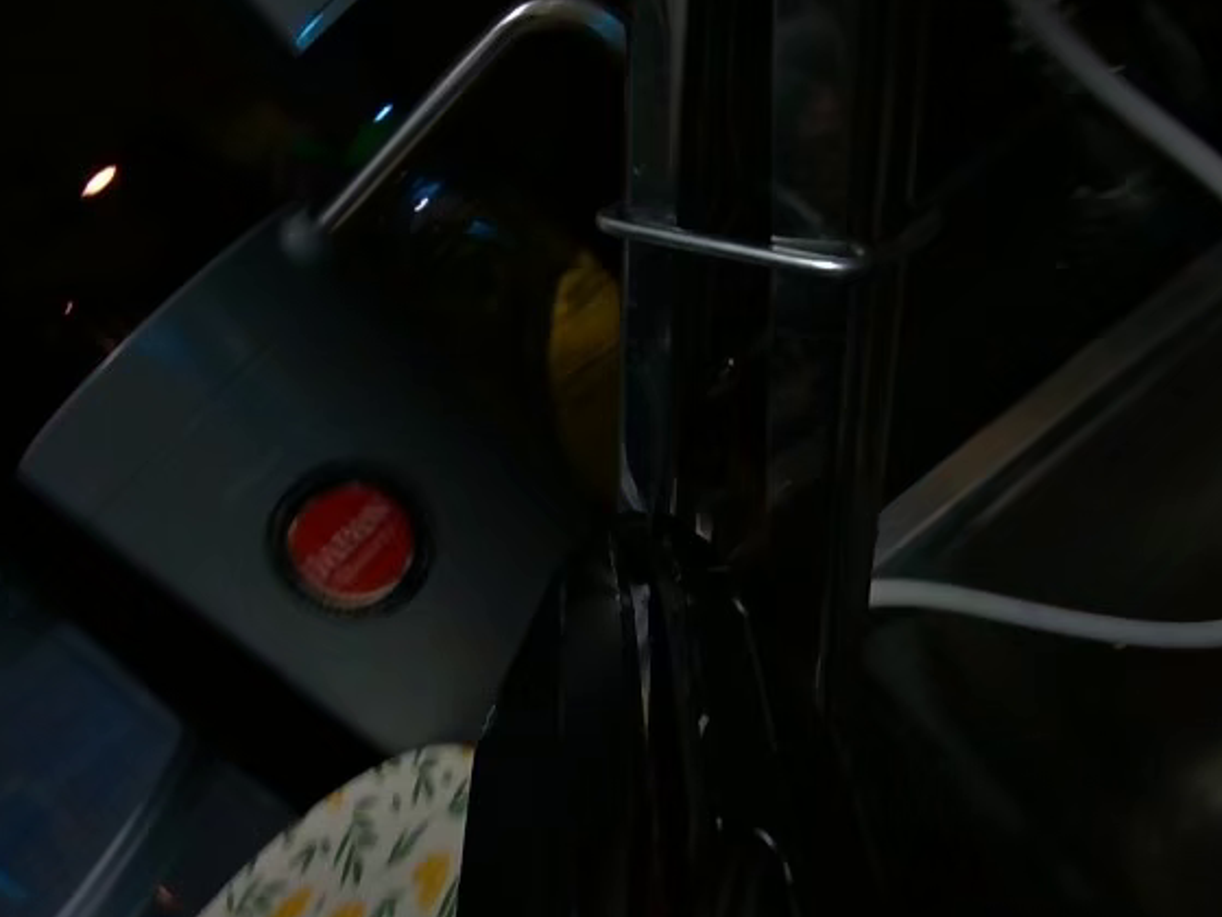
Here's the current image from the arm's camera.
For a two-finger grasp, how wide is the red sticker, in mm?
=> 42 mm
How far into the scene is the red sticker, counting from the camera, in mm?
=> 266 mm
